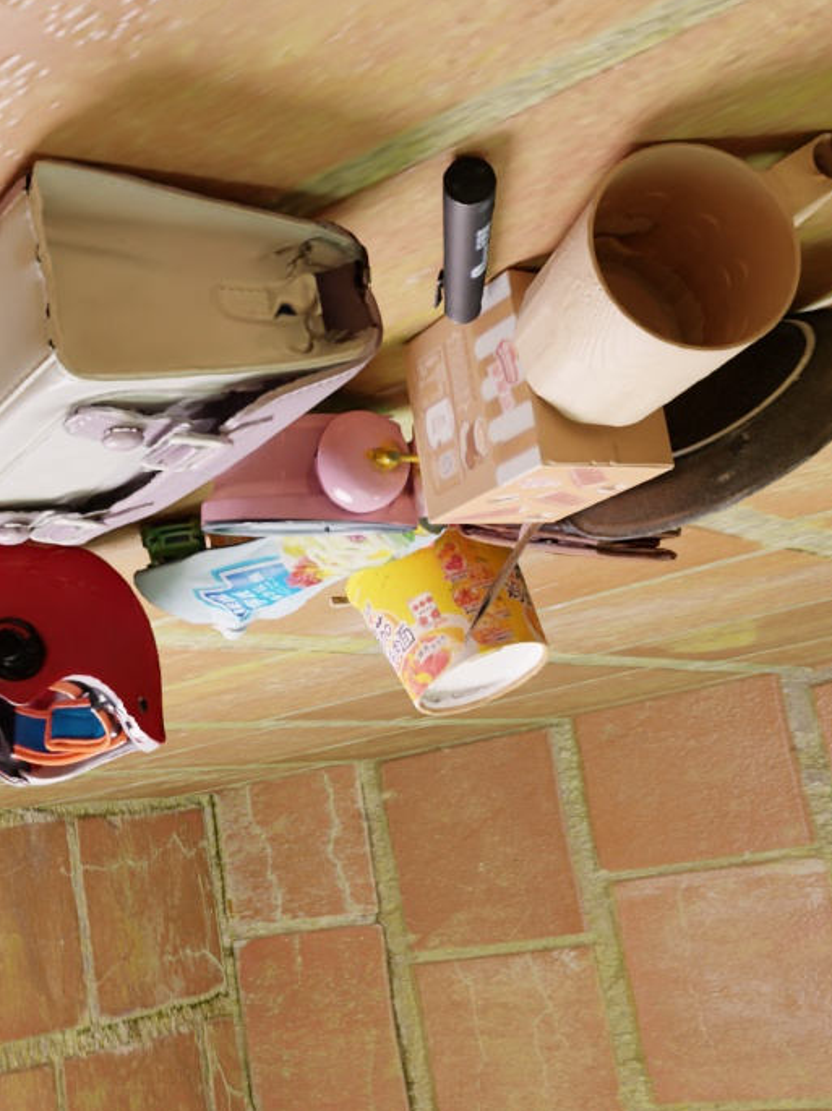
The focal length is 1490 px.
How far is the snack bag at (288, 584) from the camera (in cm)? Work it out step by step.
Endpoints: (138, 594), (441, 529)
Real size ≈ 20.6 cm
Size in pixels = √((441 − 138)² + (594 − 529)²) = 310 px
Depth = focal length × real size / size in pixels = 1490 × 20.6 / 310 = 99.0 cm
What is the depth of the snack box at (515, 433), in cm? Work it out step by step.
Endpoints: (408, 404), (660, 405)
Real size ≈ 11.9 cm
Size in pixels = √((660 − 408)² + (405 − 404)²) = 252 px
Depth = focal length × real size / size in pixels = 1490 × 11.9 / 252 = 70.4 cm
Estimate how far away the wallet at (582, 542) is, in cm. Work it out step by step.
Endpoints: (458, 525), (675, 538)
Real size ≈ 15.3 cm
Size in pixels = √((675 − 458)² + (538 − 525)²) = 217 px
Depth = focal length × real size / size in pixels = 1490 × 15.3 / 217 = 105.1 cm
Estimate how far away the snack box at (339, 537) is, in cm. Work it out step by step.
Endpoints: (211, 542), (432, 539)
Real size ≈ 15.5 cm
Size in pixels = √((432 − 211)² + (542 − 539)²) = 221 px
Depth = focal length × real size / size in pixels = 1490 × 15.5 / 221 = 104.5 cm
